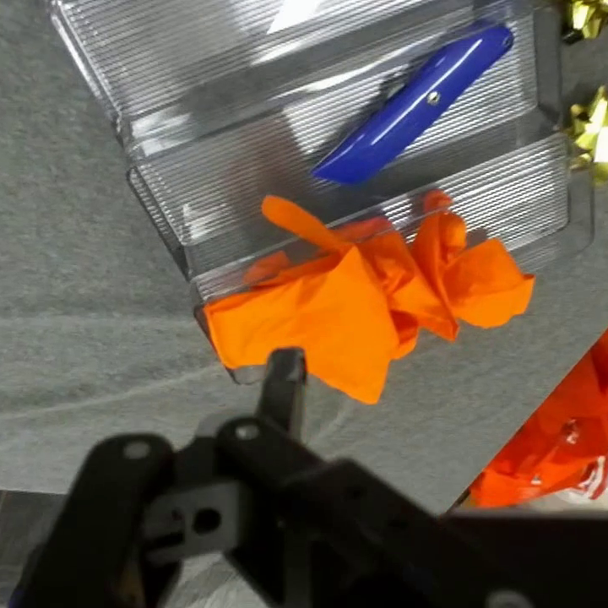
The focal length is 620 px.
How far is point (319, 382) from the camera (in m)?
0.557
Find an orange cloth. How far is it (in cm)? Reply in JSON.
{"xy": [347, 305], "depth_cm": 32.9}
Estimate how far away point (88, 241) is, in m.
0.419
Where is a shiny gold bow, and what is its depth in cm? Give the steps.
Location: (602, 138)
Edges: (598, 88), (606, 180)
Size in pixels = sqrt((606 - 598)**2 + (180 - 88)**2) = 92 px
Physical size ~ 6.4 cm
Distance = focal length * physical size / size in pixels = 620 * 6.4 / 92 = 43.1 cm
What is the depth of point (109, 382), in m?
0.497
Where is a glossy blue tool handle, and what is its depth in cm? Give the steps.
Location: (459, 62)
Edges: (400, 90), (431, 123)
Size in pixels = sqrt((431 - 400)**2 + (123 - 90)**2) = 45 px
Physical size ~ 2.7 cm
Distance = focal length * physical size / size in pixels = 620 * 2.7 / 45 = 37.2 cm
